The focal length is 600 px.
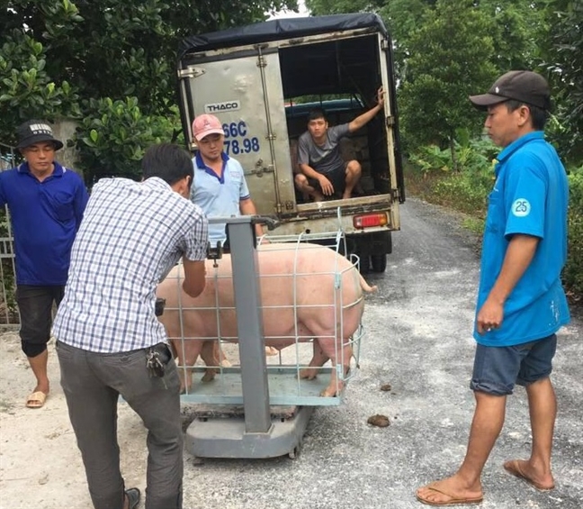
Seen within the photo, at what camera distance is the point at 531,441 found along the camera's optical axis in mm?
3244

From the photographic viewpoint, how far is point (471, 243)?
9.17 metres

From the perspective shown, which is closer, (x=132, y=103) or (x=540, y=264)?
(x=540, y=264)

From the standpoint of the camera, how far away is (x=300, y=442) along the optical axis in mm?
3217

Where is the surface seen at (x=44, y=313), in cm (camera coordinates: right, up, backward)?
(-161, -39, -390)

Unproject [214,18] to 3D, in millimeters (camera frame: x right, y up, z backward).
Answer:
(-856, 2622, -6648)

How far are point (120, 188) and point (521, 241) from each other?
5.33 ft

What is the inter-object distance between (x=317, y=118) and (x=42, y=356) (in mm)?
4108

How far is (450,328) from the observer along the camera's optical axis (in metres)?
5.19

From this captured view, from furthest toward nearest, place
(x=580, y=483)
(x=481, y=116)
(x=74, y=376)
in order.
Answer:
(x=481, y=116)
(x=580, y=483)
(x=74, y=376)

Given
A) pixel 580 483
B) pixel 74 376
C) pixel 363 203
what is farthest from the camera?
pixel 363 203

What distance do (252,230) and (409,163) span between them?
19.7m

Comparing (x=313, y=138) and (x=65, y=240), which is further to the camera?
(x=313, y=138)

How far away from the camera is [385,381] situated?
416 centimetres

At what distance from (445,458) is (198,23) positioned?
17.8 ft

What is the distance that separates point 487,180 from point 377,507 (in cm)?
1281

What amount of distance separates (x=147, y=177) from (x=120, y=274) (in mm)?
459

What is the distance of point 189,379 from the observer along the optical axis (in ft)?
11.2

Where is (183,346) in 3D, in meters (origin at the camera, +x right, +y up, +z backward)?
(-0.58, -0.49, -3.20)

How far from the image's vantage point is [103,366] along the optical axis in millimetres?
2209

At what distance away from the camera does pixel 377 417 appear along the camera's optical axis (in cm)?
356

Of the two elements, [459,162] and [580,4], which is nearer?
[580,4]

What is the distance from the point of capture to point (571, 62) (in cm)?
507
